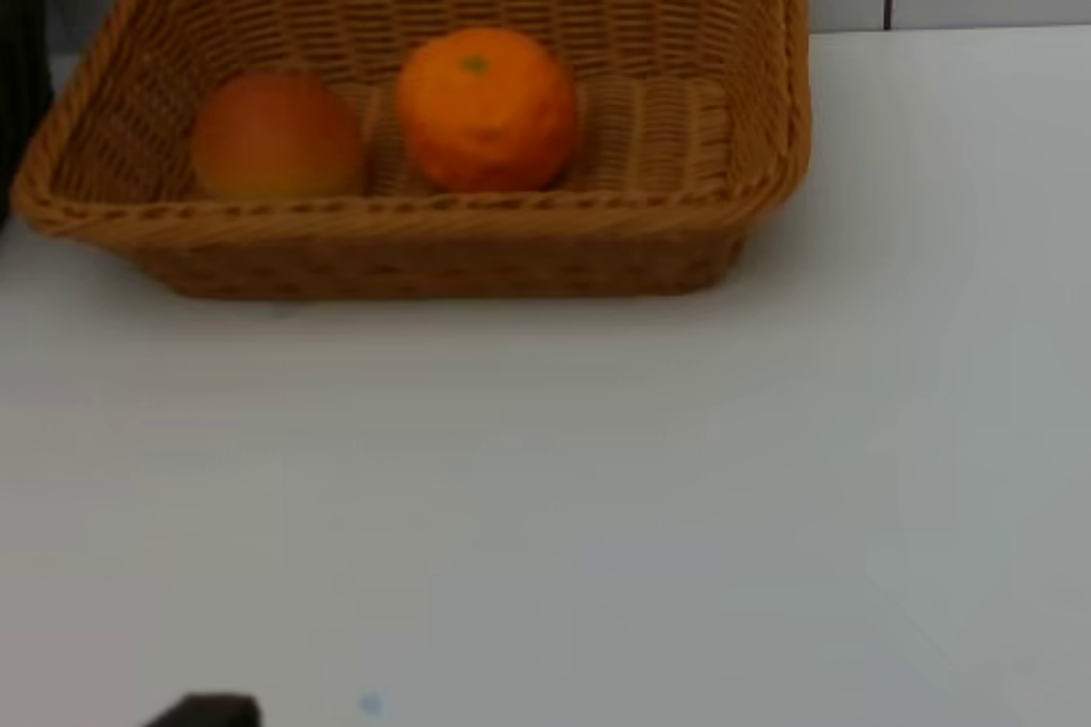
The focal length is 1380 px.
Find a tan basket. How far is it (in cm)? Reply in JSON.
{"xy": [677, 28], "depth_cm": 65.0}
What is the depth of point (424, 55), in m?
0.566
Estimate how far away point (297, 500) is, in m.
0.495
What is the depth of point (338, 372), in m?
0.538
